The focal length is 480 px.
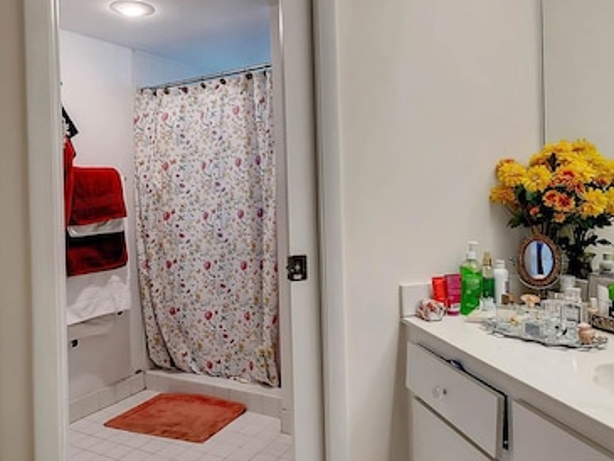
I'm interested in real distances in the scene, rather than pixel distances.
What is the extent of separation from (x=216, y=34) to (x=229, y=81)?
0.29 m

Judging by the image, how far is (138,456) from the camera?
230cm

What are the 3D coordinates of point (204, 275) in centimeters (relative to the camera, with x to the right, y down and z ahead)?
(-63, 26, 296)

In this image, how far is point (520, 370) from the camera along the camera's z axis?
1.07 m

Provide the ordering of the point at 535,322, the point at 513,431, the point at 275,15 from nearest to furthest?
the point at 513,431 → the point at 535,322 → the point at 275,15

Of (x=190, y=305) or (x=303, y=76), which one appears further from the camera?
(x=190, y=305)

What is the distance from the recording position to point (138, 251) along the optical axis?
307 cm

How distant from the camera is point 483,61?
1.56 meters

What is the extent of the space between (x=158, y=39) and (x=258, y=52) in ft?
2.18

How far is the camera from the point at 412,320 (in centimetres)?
150

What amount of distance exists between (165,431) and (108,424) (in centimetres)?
34

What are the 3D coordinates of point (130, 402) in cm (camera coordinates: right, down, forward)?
(-104, 101, 293)

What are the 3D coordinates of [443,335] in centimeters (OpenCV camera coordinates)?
(38, 29, 134)

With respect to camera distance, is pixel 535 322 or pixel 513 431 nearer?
pixel 513 431

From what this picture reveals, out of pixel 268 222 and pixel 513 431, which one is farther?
pixel 268 222

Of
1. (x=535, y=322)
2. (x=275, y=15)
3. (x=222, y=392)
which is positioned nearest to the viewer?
(x=535, y=322)

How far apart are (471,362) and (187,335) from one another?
218cm

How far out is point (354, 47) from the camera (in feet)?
4.77

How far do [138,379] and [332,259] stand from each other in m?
2.13

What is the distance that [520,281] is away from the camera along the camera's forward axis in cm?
162

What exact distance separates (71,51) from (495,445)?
278 cm

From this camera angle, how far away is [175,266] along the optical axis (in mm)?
3033

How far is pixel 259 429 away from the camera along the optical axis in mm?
2571
